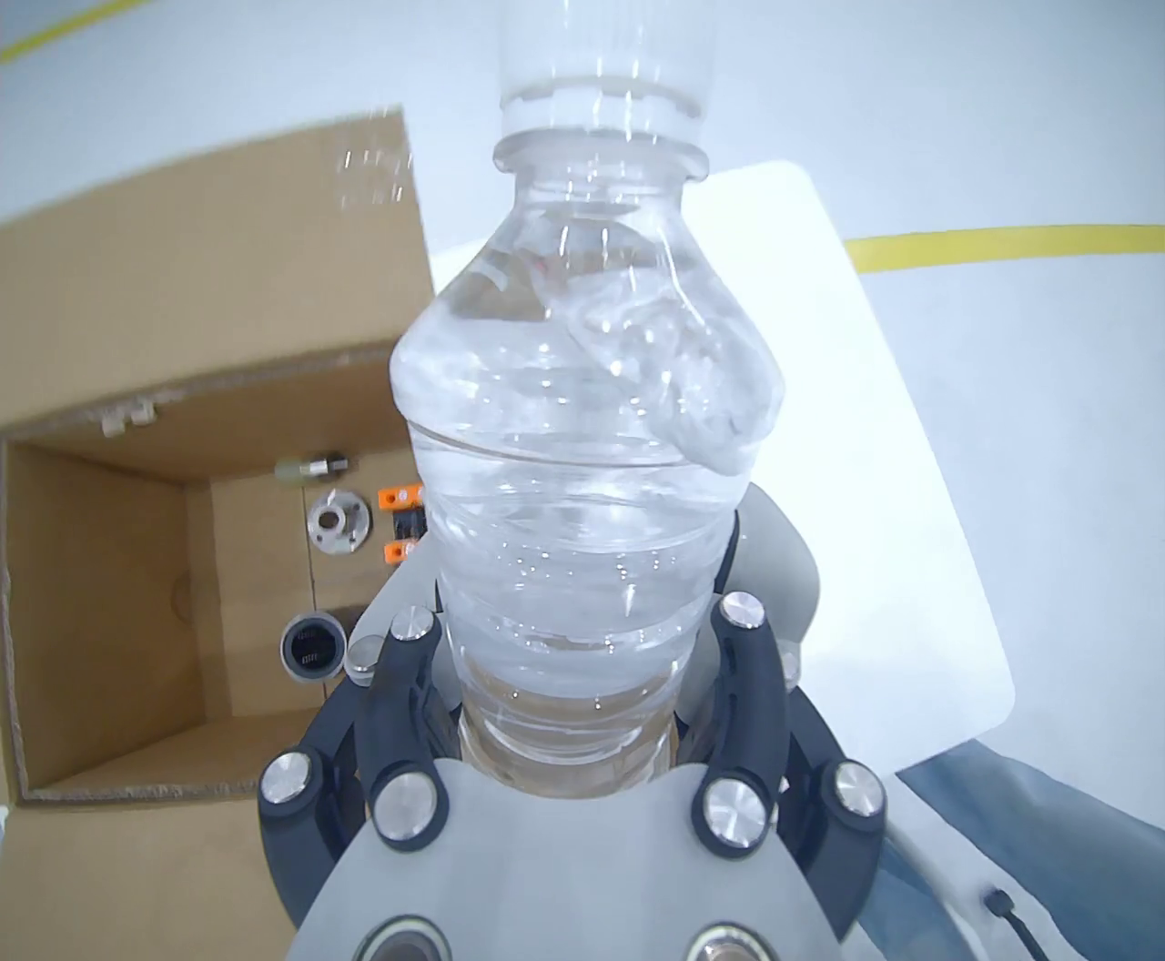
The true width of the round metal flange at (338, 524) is 5.5 cm.
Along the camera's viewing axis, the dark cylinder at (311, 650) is 35.3 cm out.
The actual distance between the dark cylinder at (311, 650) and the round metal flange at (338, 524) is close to 10.4 cm.
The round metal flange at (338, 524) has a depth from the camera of 39.6 cm.
